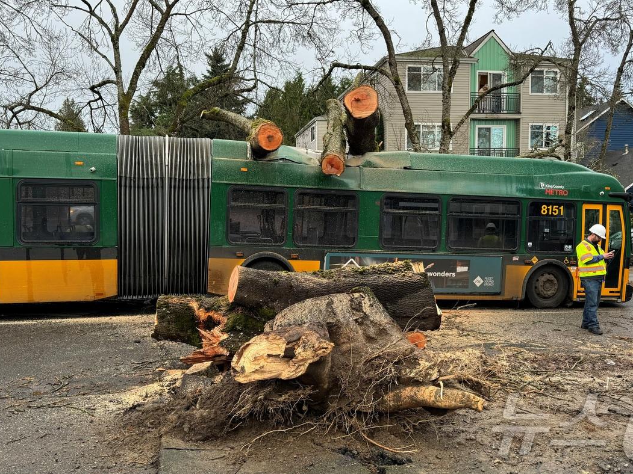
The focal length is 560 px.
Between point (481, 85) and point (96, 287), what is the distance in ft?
93.4

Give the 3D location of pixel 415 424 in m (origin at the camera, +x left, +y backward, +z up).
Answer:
(-0.75, -4.26, -1.43)

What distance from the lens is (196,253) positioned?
9312mm

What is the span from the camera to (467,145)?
31797mm

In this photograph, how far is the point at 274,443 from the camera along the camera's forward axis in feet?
13.3

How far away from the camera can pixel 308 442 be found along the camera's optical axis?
4.07 meters

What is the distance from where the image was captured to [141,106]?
32.4 metres

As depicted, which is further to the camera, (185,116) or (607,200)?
(185,116)

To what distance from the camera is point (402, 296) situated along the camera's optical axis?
531 centimetres

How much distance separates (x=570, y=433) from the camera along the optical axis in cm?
435

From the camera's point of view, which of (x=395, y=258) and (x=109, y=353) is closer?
(x=109, y=353)

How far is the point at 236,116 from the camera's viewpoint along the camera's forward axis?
46.2 ft

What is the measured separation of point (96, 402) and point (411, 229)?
6.68m

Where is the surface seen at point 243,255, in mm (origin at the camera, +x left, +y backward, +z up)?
(1239, -9501, -322)

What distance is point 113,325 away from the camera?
829cm

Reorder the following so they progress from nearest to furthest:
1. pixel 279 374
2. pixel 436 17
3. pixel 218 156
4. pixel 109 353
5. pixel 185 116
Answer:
pixel 279 374 → pixel 109 353 → pixel 218 156 → pixel 436 17 → pixel 185 116

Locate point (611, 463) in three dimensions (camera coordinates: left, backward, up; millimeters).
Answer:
(-2034, -3889, -1563)

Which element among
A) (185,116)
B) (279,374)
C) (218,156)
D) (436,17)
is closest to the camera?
(279,374)

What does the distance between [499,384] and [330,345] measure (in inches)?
85.6

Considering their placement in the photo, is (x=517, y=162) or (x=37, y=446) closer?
(x=37, y=446)

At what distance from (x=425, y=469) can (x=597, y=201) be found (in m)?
8.95

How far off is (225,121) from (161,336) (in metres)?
11.1

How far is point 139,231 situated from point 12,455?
5554 millimetres
